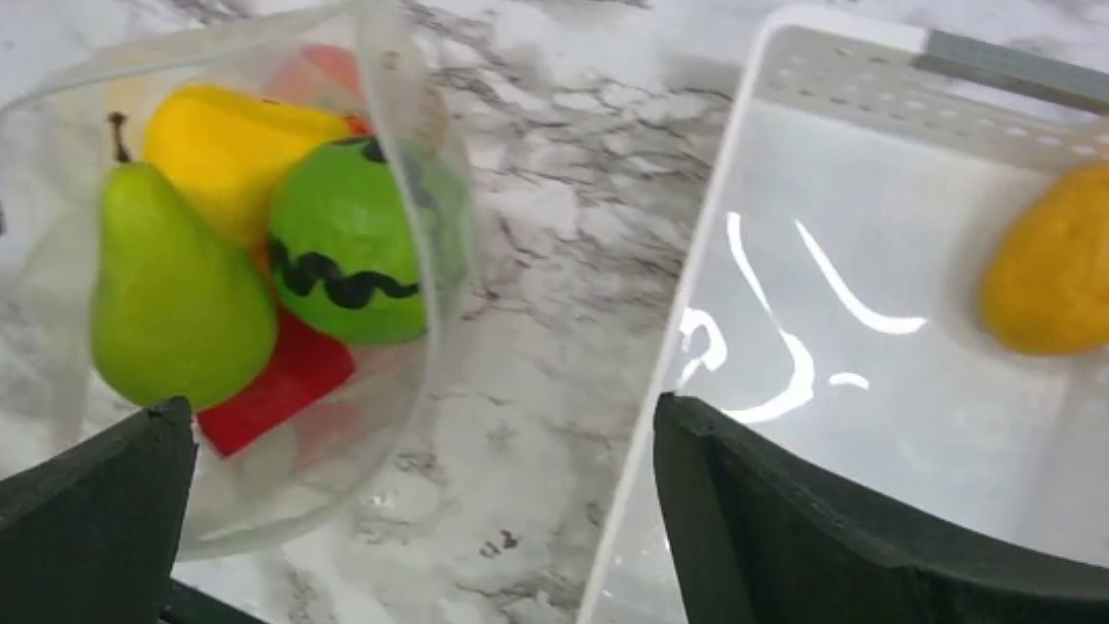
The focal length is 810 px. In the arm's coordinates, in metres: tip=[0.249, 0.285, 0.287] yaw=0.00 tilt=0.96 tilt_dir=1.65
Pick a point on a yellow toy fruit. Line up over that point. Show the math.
Yellow toy fruit: at (1048, 278)
Spot straight below the gripper: (515, 393)
Error right in the picture ≈ 0.231 m
Error up in the picture ≈ 0.046 m
Picture right, in the arm's axes = (cos(yaw), sin(yaw)) = (cos(0.00), sin(0.00)) = (1.000, 0.000)
Picture up, in the arm's axes = (-sin(yaw), cos(yaw)) = (0.000, 1.000)
Move = error right · picture right + error up · picture up = 0.231 · (1.000, 0.000) + 0.046 · (0.000, 1.000) = (0.231, 0.046) m
New position = tip + move = (0.249, 0.285) + (0.231, 0.046) = (0.480, 0.331) m
Length of the move = √(0.231² + 0.046²) = 0.236 m
Lined up before moving (within 0.02 m)? 0.236 ≥ 0.02, so no
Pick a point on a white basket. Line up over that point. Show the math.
White basket: at (873, 173)
Spot straight below the gripper: (515, 393)
Error right in the picture ≈ 0.181 m
Error up in the picture ≈ 0.106 m
Picture right, in the arm's axes = (cos(yaw), sin(yaw)) = (cos(0.00), sin(0.00)) = (1.000, 0.000)
Picture up, in the arm's axes = (-sin(yaw), cos(yaw)) = (0.000, 1.000)
Move = error right · picture right + error up · picture up = 0.181 · (1.000, 0.000) + 0.106 · (0.000, 1.000) = (0.181, 0.106) m
New position = tip + move = (0.249, 0.285) + (0.181, 0.106) = (0.430, 0.391) m
Length of the move = √(0.181² + 0.106²) = 0.210 m
Lined up before moving (within 0.02 m)? 0.210 ≥ 0.02, so no
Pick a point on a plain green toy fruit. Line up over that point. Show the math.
Plain green toy fruit: at (185, 323)
Spot straight below the gripper: (515, 393)
Error right in the picture ≈ -0.102 m
Error up in the picture ≈ 0.028 m
Picture right, in the arm's axes = (cos(yaw), sin(yaw)) = (cos(0.00), sin(0.00)) = (1.000, 0.000)
Picture up, in the arm's axes = (-sin(yaw), cos(yaw)) = (0.000, 1.000)
Move = error right · picture right + error up · picture up = -0.102 · (1.000, 0.000) + 0.028 · (0.000, 1.000) = (-0.102, 0.028) m
New position = tip + move = (0.249, 0.285) + (-0.102, 0.028) = (0.147, 0.313) m
Length of the move = √((-0.102)² + 0.028²) = 0.106 m
Lined up before moving (within 0.02 m)? 0.106 ≥ 0.02, so no
